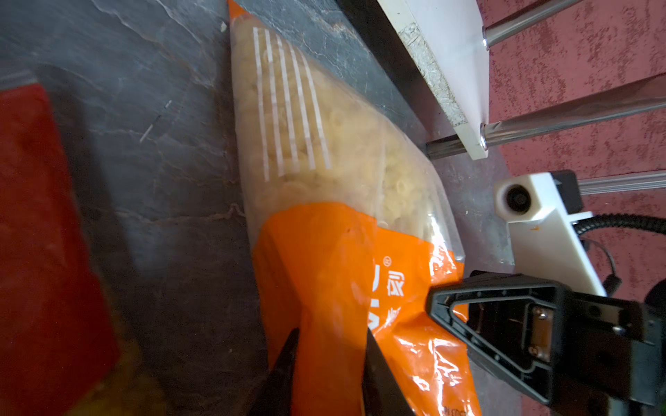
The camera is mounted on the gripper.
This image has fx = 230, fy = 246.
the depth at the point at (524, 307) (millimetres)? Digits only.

150

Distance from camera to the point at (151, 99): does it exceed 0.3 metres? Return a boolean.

false

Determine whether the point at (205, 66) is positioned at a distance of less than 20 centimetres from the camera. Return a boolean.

true

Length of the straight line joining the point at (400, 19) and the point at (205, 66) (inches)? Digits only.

5.5

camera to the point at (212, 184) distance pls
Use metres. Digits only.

0.127

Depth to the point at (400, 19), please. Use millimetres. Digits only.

172

